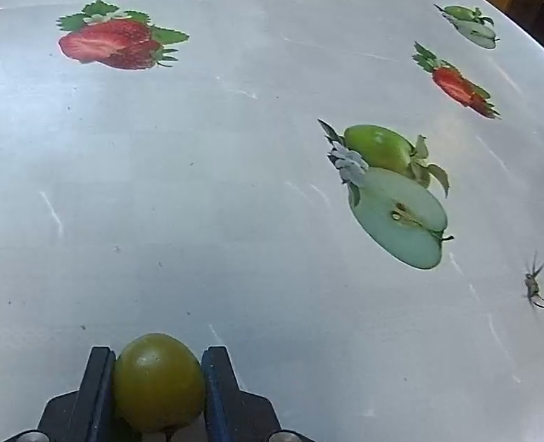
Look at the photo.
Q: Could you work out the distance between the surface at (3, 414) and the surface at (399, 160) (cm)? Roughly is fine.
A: I'd say 22 cm.
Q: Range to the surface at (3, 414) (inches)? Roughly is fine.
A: Its depth is about 4 in.
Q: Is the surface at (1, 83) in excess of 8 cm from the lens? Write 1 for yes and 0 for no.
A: 1
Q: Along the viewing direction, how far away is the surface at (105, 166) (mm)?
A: Looks like 167 mm.
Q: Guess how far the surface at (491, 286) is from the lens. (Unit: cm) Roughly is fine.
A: Looks like 20 cm.
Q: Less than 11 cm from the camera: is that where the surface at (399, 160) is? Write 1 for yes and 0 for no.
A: 0
